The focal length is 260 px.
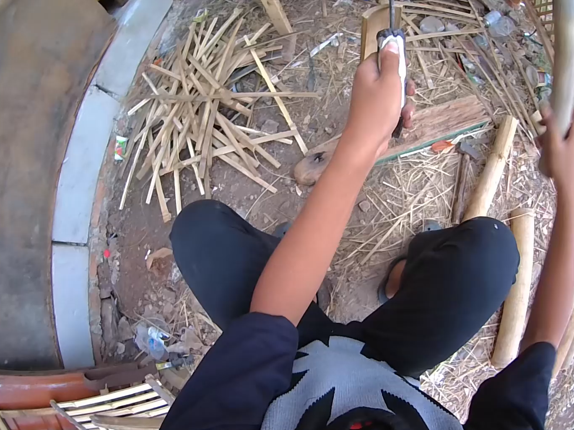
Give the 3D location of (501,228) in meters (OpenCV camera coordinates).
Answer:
(0.255, 0.017, 0.230)

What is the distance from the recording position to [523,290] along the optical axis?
1.683 feet

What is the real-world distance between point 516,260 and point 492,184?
1.734 ft

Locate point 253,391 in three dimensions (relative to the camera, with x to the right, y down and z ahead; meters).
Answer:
(-0.036, 0.165, 0.199)

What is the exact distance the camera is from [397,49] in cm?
21.5

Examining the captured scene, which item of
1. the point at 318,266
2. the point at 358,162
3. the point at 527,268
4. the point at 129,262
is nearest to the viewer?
the point at 358,162

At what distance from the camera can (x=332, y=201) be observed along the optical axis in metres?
0.249

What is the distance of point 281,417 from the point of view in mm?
198

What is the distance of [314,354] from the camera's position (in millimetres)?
359

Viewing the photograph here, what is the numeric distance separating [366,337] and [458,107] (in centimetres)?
76.4

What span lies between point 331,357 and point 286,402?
14.0cm

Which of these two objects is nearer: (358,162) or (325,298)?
(358,162)

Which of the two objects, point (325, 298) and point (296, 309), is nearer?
point (296, 309)

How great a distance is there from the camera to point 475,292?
0.749 feet

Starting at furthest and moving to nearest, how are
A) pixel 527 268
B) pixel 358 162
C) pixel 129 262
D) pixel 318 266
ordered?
pixel 129 262, pixel 527 268, pixel 318 266, pixel 358 162

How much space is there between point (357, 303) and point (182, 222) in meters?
0.583

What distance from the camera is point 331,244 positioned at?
27.8 cm

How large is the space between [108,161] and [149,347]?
0.779m

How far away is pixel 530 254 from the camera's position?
52.6 centimetres

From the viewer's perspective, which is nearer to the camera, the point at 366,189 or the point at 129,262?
the point at 366,189

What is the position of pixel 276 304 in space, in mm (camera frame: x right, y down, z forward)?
(-14, 106, 291)

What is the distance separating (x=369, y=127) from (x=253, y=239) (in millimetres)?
236

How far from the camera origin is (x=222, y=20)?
3.023 feet
